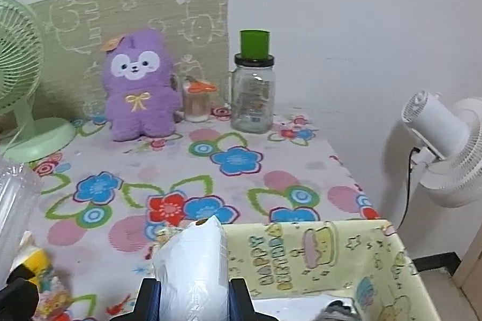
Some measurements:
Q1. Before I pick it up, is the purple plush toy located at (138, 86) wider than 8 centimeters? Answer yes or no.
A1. yes

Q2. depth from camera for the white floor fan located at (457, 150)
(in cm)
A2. 55.3 centimeters

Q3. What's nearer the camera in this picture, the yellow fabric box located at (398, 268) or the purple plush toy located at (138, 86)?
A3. the yellow fabric box

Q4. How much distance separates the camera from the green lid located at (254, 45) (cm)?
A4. 50.5 centimeters

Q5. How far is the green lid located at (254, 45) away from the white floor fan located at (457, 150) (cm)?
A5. 51.1 centimeters

